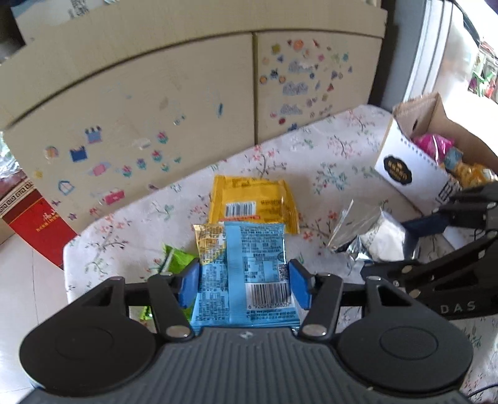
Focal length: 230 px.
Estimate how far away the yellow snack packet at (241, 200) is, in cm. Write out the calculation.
Actual size ≈ 8.1 cm
Endpoints: (211, 197), (295, 207)
Size in the image = √((295 - 211)² + (207 - 197)²) = 85 px
Depth = focal length × actual size / size in the image = 230 × 8.1 / 85 = 21.9 cm
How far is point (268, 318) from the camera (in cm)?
11.9
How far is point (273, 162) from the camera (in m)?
0.273
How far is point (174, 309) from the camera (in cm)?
7.1
